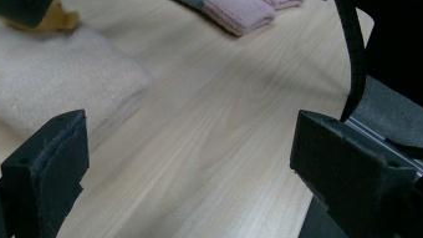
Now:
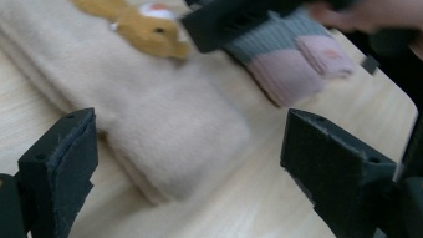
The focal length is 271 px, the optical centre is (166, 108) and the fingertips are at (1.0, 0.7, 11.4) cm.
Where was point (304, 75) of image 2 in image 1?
[254, 6]
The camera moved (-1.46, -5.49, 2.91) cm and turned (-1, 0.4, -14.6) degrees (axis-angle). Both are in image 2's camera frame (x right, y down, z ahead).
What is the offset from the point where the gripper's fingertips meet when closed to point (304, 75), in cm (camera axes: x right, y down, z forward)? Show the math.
Same point in image 1: (254, 6)
Lens distortion: small
With the camera's turn undone = (254, 6) rotated by (1, -0.4, 14.6) degrees = (276, 26)
Disparity in y = 26 − 75 = -49 px
Pixels from centre = 26 − 108 = -82 px
Depth = (focal length × move down − pixels from centre × move ahead) / disparity = (271 × (-5.49) − (-82) × 2.91) / (-49) = (-1487.79 − (-238.62)) / (-49) = -1249.17 / (-49) = 25.5 cm
Right of the camera = (x − centre x) × depth / focal length = (304 − 166) × 25.5 / 271 = 13.0 cm
Down from the camera = (y − centre y) × depth / focal length = (75 − 108) × 25.5 / 271 = -3.1 cm
From the fingertips = (right, down, depth) − fingertips = (13.0, -3.1, 25.5) − (1.0, 0.7, 11.4) = (12.0, -3.8, 14.1) cm
Would closing now pinch that exact spot? no
